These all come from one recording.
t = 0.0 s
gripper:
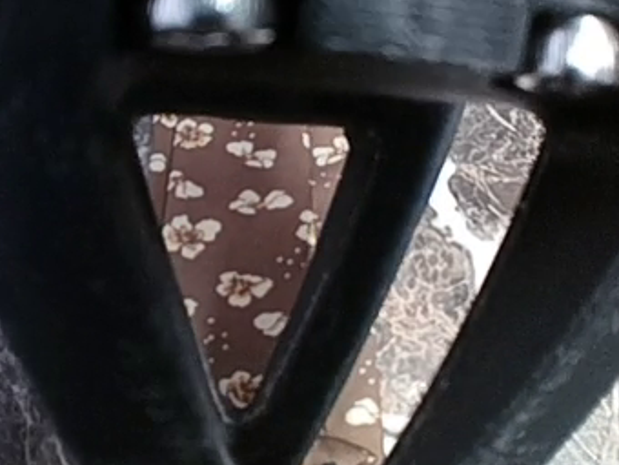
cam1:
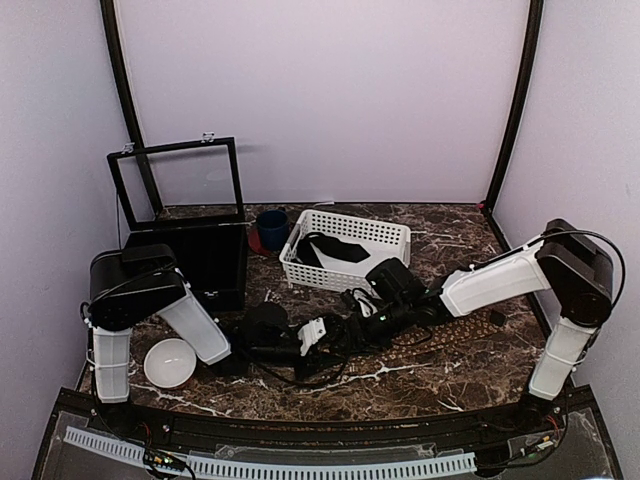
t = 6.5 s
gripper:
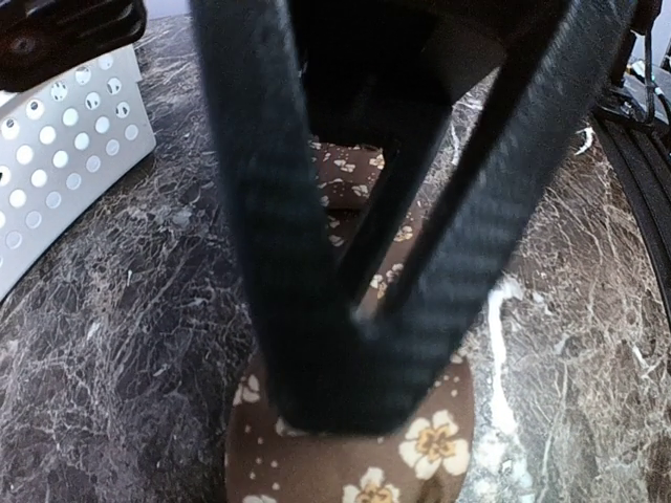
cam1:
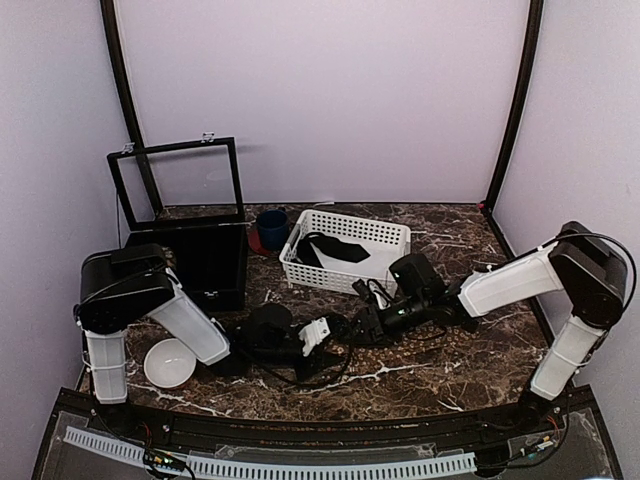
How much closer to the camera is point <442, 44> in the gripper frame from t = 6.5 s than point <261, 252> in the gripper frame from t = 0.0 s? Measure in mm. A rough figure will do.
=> 82mm
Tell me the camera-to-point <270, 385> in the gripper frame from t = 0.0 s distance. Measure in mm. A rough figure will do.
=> 91mm
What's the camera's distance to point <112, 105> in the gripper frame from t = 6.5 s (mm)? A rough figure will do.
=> 157mm
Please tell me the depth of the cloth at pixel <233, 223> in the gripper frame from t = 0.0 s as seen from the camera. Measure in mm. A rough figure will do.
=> 138mm
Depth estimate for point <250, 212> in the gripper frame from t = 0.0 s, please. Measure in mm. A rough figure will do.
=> 140mm
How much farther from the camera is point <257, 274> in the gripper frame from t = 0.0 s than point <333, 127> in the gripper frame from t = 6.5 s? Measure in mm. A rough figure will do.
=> 49mm
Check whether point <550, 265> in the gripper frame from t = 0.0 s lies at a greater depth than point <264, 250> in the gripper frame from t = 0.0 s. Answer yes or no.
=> No
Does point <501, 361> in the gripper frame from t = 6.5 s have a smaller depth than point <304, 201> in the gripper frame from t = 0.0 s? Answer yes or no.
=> Yes
